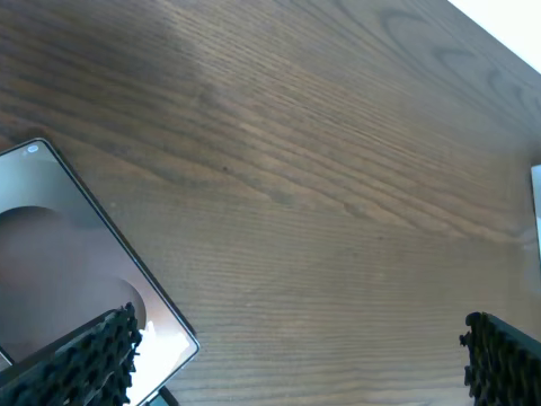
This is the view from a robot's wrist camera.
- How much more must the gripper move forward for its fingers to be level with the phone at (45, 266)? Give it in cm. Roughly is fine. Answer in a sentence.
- The gripper's remaining advance to be level with the phone at (45, 266) is 9 centimeters.
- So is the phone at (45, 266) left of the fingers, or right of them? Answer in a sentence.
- The lateral correction needed for the phone at (45, 266) is to the left.
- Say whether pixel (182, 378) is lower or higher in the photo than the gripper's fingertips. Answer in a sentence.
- In the photo, pixel (182, 378) appears lower than the gripper's fingertips.
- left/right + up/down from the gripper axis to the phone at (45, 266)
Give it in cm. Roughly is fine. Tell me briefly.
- Move the gripper 14 centimeters left and 5 centimeters down.
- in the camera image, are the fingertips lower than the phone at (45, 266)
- Yes.
